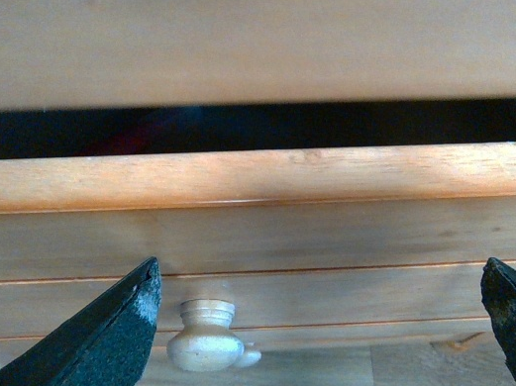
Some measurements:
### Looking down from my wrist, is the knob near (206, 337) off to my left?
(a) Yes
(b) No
(a) Yes

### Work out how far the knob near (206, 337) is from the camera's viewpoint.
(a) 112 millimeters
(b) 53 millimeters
(a) 112 millimeters

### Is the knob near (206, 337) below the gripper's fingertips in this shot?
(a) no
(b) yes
(b) yes

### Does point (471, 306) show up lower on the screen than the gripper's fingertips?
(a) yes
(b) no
(a) yes

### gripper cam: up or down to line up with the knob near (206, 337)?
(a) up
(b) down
(b) down

